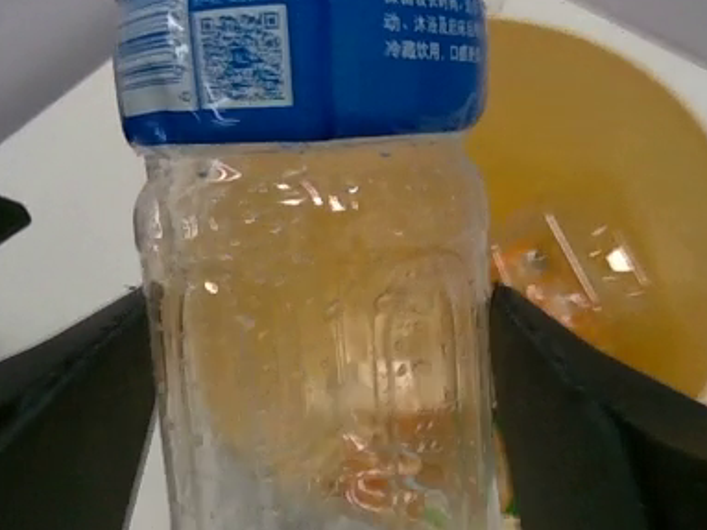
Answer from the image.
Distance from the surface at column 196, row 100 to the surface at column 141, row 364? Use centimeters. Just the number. 5.5
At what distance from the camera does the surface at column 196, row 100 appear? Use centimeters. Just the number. 10.4
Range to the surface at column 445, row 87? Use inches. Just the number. 4.2
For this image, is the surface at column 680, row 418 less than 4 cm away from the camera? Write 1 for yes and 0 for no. 0
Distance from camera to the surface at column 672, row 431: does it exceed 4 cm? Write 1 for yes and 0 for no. 1
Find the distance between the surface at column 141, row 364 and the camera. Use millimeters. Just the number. 135
